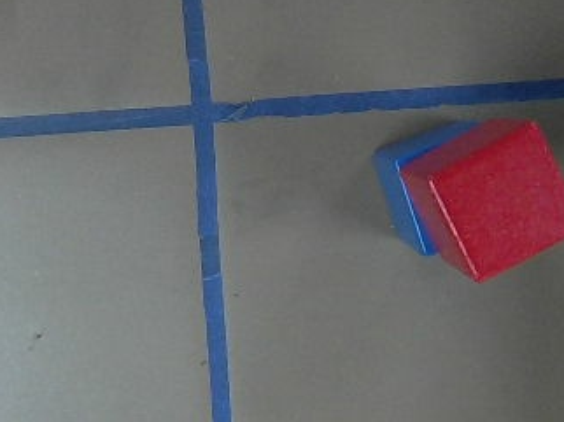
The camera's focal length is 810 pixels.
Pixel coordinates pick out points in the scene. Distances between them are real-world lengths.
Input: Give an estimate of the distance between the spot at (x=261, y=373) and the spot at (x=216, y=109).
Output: About 14.2 centimeters.
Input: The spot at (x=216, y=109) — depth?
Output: It's 41.3 centimeters away.
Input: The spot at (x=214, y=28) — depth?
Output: The camera is 40.8 centimeters from the spot at (x=214, y=28).
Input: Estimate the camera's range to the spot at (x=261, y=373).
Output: Maybe 43.3 centimeters.
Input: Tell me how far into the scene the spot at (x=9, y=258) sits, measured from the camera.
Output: The spot at (x=9, y=258) sits about 41.3 centimeters away.
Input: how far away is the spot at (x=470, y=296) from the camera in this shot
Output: Approximately 43.9 centimeters.
